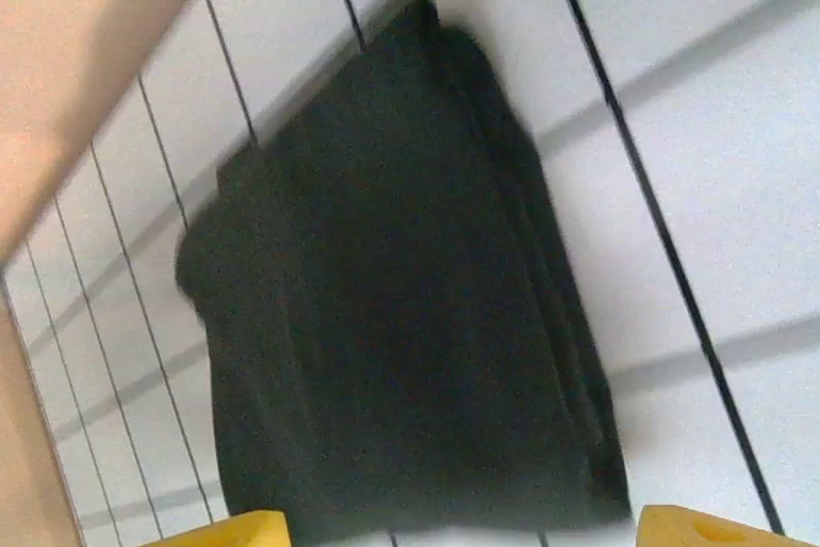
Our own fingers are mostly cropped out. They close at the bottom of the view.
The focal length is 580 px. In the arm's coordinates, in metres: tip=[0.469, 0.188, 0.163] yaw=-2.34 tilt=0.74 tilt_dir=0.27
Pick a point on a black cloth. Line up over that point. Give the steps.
Black cloth: pixel (373, 273)
Going straight down, the gripper lands at: (710, 377)
Error right in the picture: about -0.138 m
Error up in the picture: about 0.039 m
Picture right, in the arm's axes = (cos(yaw), sin(yaw)) = (cos(-2.34), sin(-2.34)) = (-0.696, -0.718)
Picture up, in the arm's axes = (-sin(yaw), cos(yaw)) = (0.718, -0.696)
Move = error right * picture right + error up * picture up = -0.138 * (-0.696, -0.718) + 0.039 * (0.718, -0.696) = (0.124, 0.072) m
Target = tip + move = (0.469, 0.188) + (0.124, 0.072) = (0.593, 0.260) m
Distance to move = sqrt(0.124^2 + 0.072^2) = 0.143 m
Already lined up (within 0.02 m)? 0.143 >= 0.02, so no
